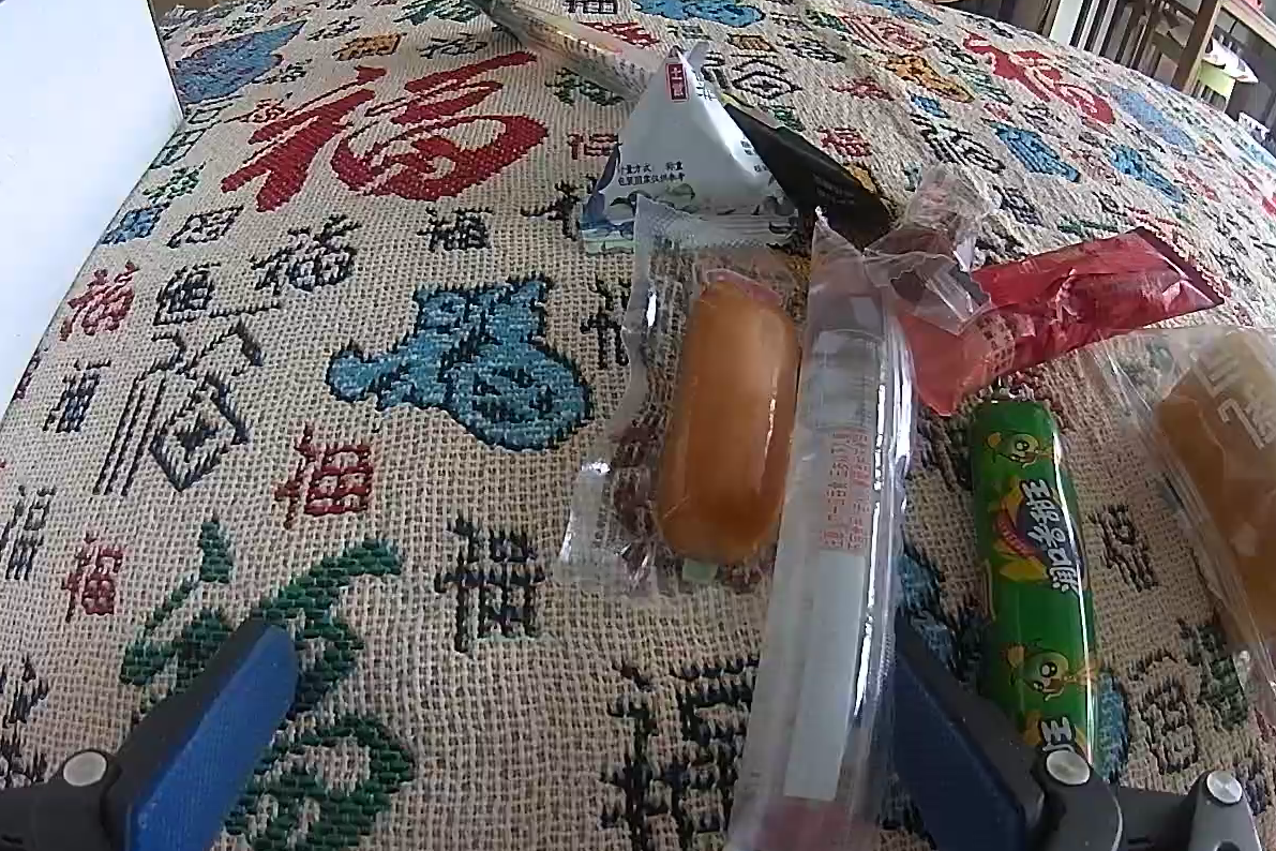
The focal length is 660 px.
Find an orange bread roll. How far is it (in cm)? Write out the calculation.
Location: (732, 412)
Endpoints: (670, 410), (792, 428)
Apparent size = sqrt((792 - 670)^2 + (428 - 410)^2) = 123 px
Real size ≈ 2.3 cm
Distance from the camera = focal length * real size / apparent size = 660 * 2.3 / 123 = 12.3 cm
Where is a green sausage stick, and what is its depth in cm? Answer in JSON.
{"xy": [1041, 648], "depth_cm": 8.7}
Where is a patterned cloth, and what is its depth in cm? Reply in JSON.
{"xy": [321, 388], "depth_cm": 14.6}
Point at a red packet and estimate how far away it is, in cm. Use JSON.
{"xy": [1059, 300], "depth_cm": 12.7}
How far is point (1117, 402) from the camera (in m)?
0.144
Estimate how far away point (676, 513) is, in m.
0.116
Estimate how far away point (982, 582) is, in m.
0.109
